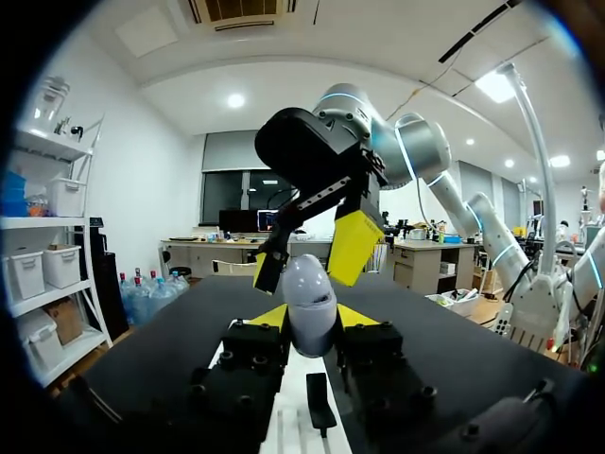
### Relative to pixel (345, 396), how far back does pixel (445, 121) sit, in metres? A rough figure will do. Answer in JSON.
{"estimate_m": 1.8}

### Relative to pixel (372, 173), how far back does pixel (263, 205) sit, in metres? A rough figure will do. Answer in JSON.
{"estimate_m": 2.8}

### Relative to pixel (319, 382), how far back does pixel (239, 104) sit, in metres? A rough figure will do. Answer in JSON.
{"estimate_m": 1.9}

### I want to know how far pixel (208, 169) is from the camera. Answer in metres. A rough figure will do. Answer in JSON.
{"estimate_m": 2.8}

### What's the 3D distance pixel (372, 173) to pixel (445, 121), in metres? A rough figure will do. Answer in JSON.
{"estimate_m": 3.0}

